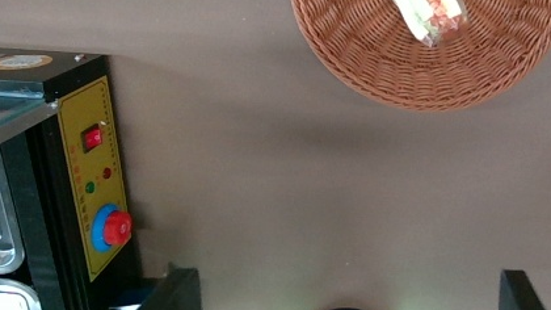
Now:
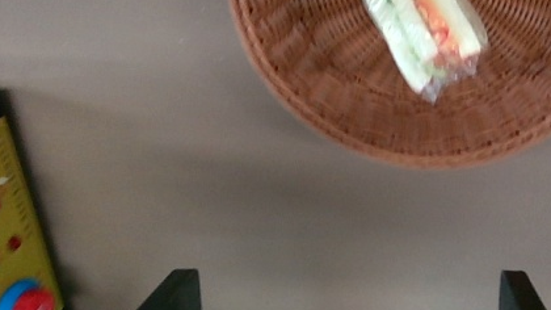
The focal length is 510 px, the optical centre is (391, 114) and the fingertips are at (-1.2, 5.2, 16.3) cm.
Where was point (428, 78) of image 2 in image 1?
[427, 32]
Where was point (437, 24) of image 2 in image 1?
out of view
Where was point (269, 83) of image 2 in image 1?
[313, 46]
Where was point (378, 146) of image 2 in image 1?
[389, 94]
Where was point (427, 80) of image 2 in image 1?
[426, 33]
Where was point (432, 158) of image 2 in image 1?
[428, 103]
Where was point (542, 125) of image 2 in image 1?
[506, 78]
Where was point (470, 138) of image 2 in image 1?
[455, 89]
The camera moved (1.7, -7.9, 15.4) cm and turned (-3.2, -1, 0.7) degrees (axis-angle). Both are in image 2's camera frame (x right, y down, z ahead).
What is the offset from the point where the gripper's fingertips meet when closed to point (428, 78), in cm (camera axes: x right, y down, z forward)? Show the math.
In image 1: (427, 32)
Lens distortion: small
Without the rotation = (427, 32) rotated by (3.2, 1, -0.7) degrees = (435, 2)
Disparity in y = 2 − 78 = -76 px
Pixels from centre = 2 − 114 = -112 px
Depth = (focal length × move down − pixels from centre × move ahead) ÷ disparity = (510 × (-7.9) − (-112) × 15.4) ÷ (-76) = (-4029 − (-1724.8)) ÷ (-76) = -2304.2 ÷ (-76) = 30.3 cm
Right of the camera = (x − centre x) × depth ÷ focal length = (428 − 391) × 30.3 ÷ 510 = 2.2 cm
Down from the camera = (y − centre y) × depth ÷ focal length = (78 − 114) × 30.3 ÷ 510 = -2.1 cm
Offset = (right, down, depth) − fingertips = (2.2, -2.1, 30.3) − (-1.2, 5.2, 16.3) = (3.4, -7.3, 14.0) cm
Between the fingers? no
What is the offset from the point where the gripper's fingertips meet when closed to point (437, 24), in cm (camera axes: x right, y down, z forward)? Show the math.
In image 1: out of view, so can't triangulate
Depth by eye ≈ 30.2 cm
Right of the camera = (x − centre x) × depth ÷ focal length = (437 − 391) × 30.2 ÷ 510 = 2.7 cm
Down from the camera = (y − centre y) × depth ÷ focal length = (24 − 114) × 30.2 ÷ 510 = -5.3 cm
Offset = (right, down, depth) − fingertips = (2.7, -5.3, 30.2) − (-1.2, 5.2, 16.3) = (3.9, -10.5, 13.9) cm
Between the fingers? no
